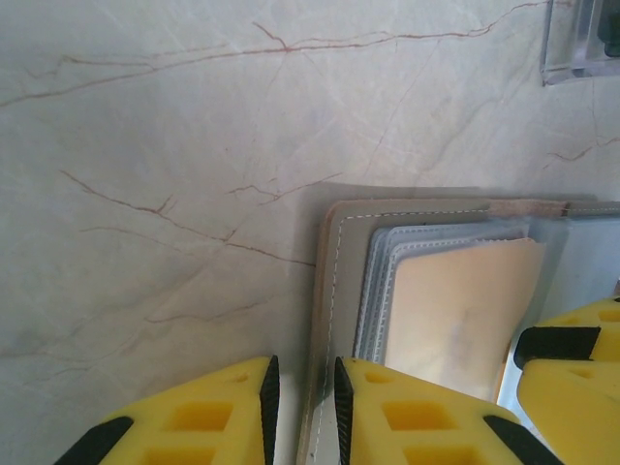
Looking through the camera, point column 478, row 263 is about 11 centimeters away.
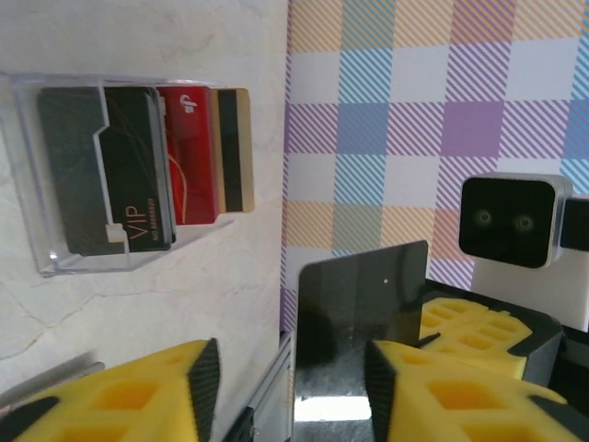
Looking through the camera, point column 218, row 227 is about 40 centimeters away.
